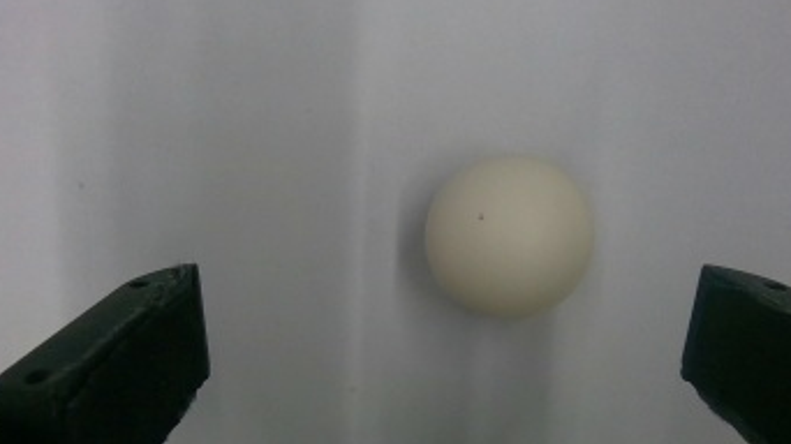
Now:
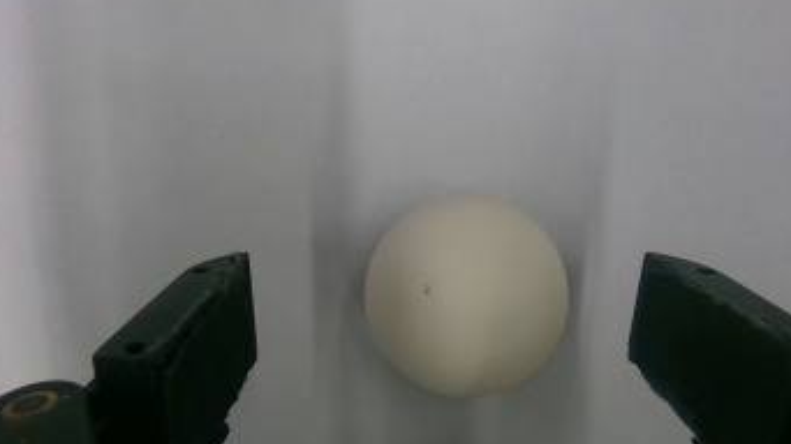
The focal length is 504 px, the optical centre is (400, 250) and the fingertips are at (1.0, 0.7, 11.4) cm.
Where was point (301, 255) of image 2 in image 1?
[351, 214]
